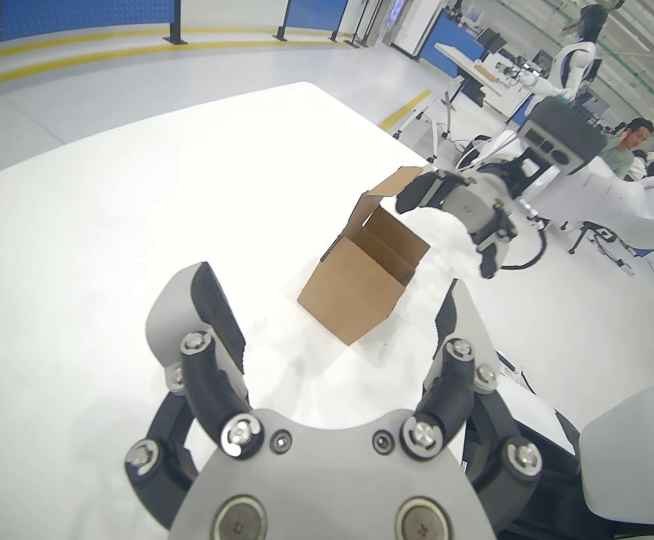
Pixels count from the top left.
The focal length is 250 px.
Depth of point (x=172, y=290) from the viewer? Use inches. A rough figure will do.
I'd estimate 3in.
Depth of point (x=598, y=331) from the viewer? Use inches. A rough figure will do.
I'd estimate 72in.
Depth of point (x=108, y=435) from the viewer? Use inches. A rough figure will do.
I'd estimate 6in.
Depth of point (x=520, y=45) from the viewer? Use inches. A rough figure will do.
I'd estimate 159in.
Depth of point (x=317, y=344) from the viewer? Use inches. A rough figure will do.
I'd estimate 10in.
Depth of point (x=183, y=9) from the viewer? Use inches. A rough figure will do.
I'd estimate 68in.
